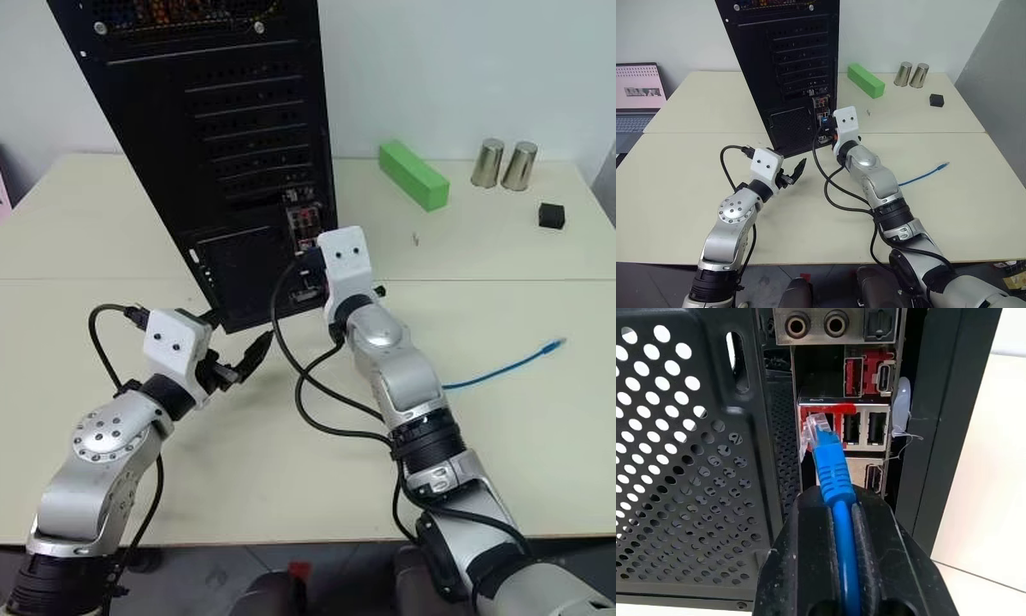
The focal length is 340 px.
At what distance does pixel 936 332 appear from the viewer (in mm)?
101

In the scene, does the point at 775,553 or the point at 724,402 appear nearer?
the point at 775,553

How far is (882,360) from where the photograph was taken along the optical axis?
11.1cm

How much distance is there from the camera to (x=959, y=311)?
9.7 cm

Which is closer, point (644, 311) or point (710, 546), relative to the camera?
point (644, 311)

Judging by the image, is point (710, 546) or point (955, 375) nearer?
point (955, 375)

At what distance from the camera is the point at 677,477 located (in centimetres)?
13.5

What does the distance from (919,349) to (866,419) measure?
29 mm

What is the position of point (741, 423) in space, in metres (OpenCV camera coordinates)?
(-0.028, -0.014, 0.119)

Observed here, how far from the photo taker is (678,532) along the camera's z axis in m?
0.155

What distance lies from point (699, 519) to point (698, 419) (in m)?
0.052

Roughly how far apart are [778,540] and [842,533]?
0.013 metres

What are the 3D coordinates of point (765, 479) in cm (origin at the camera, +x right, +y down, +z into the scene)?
(-2.2, 0.7, 13.5)

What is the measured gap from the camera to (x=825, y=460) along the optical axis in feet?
0.316

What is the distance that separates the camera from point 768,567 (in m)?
0.064

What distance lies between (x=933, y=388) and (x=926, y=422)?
0.012 m

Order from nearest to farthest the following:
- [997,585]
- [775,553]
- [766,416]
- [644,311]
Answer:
[775,553] < [644,311] < [766,416] < [997,585]

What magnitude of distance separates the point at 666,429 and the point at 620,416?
1.7 cm

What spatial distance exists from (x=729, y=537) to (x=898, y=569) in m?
0.111

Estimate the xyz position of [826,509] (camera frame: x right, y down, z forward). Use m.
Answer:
(0.001, 0.010, 0.074)

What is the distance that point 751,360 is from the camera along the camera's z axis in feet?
0.346

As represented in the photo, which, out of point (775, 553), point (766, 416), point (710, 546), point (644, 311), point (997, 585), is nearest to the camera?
point (775, 553)

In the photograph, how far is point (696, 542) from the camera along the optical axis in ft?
0.520
